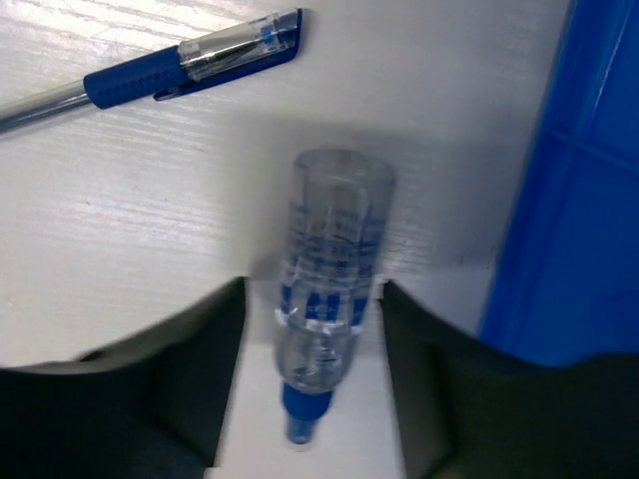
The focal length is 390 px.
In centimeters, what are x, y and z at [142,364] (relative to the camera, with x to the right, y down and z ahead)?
(-3.3, 2.3, 6.9)

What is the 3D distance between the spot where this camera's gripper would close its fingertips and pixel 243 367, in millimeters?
60

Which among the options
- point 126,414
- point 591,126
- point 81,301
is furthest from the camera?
point 81,301

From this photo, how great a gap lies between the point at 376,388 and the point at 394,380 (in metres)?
0.078

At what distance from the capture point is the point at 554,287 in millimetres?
119

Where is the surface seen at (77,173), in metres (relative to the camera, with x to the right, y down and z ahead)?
(-0.085, -0.021, 0.131)

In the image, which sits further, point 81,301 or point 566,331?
point 81,301

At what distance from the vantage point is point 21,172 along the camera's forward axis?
13.0cm

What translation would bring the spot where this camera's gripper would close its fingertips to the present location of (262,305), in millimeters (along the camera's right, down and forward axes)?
(-21, 9, 12)

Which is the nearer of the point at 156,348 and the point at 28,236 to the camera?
the point at 156,348

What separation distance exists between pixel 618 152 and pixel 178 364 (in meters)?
0.114

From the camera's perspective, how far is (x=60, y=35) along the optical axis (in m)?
0.111

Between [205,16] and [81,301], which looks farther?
[81,301]

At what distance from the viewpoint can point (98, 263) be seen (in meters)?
0.149

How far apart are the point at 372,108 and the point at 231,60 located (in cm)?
4.5

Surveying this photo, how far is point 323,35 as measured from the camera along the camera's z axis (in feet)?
0.375

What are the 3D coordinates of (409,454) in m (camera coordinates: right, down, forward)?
(0.020, 0.054, 0.096)

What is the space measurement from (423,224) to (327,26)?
0.244 ft

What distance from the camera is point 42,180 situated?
0.132 metres

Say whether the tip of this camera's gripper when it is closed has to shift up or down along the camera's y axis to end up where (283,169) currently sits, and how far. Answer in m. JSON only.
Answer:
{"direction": "up", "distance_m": 0.042}

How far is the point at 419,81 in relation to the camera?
0.122 m

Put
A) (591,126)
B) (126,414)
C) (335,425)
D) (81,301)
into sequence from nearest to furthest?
(126,414), (591,126), (81,301), (335,425)

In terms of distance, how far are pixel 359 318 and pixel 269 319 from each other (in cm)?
4.4

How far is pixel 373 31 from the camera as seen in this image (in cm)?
11.4

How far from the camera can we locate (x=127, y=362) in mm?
70

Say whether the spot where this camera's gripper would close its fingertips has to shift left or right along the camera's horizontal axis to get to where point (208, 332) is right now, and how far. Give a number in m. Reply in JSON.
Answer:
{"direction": "left", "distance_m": 0.026}

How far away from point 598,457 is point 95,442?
0.065 metres
